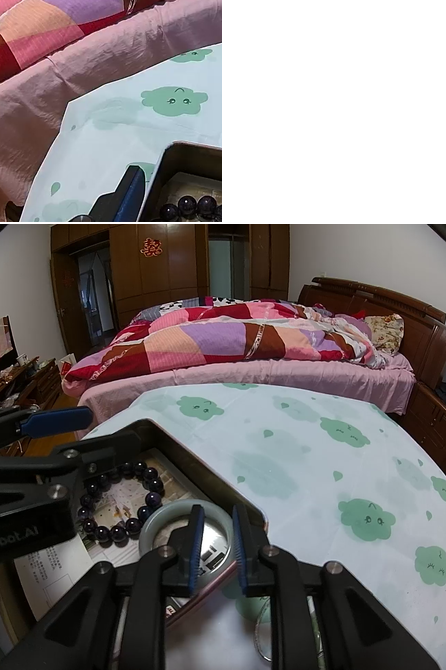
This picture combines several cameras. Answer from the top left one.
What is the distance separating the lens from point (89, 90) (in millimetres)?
743

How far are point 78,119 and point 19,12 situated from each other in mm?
583

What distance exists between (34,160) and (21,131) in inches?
4.15

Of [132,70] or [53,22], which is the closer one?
[53,22]

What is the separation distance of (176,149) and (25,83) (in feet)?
1.880

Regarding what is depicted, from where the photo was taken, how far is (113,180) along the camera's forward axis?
209mm

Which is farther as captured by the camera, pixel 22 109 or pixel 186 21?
pixel 186 21

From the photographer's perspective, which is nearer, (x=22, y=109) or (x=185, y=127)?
(x=185, y=127)

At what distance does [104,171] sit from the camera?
219 millimetres

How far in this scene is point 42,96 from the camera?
690mm

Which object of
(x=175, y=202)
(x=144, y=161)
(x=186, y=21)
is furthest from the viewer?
(x=186, y=21)

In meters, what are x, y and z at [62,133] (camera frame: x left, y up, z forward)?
(0.056, -0.025, 0.291)

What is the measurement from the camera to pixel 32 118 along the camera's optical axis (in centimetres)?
69.8

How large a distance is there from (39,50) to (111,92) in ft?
1.555

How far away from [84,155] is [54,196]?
0.047 metres

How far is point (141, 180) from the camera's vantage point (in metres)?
0.116

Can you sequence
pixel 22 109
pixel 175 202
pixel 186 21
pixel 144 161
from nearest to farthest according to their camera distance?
1. pixel 175 202
2. pixel 144 161
3. pixel 22 109
4. pixel 186 21

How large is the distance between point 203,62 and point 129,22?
1.733 feet

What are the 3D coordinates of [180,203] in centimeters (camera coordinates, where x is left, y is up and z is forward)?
(-4.6, -6.6, 17.2)

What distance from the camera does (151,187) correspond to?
0.151 meters

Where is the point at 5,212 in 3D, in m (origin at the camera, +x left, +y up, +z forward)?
(0.384, -0.327, 0.791)

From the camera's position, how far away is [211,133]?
0.218 metres

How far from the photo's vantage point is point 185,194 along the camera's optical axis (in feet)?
0.599
